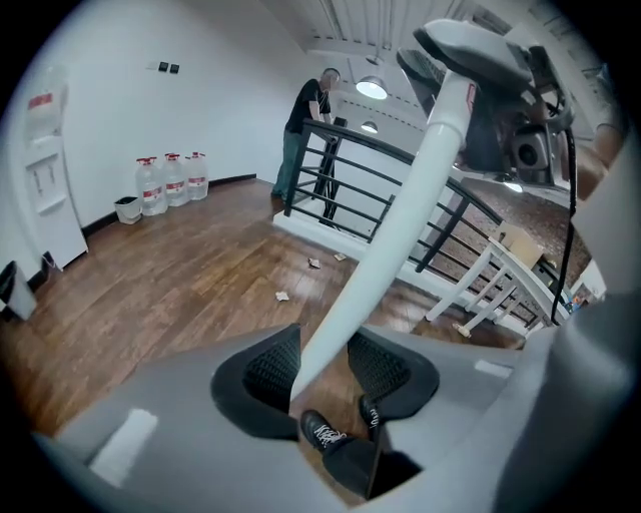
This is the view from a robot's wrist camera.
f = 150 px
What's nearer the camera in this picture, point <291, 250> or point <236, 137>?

point <291, 250>

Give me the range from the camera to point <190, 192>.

130 centimetres

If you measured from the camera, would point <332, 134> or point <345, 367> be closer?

point <345, 367>

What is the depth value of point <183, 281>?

67 centimetres

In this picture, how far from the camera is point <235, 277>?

83 centimetres

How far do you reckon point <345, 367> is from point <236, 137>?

281 centimetres

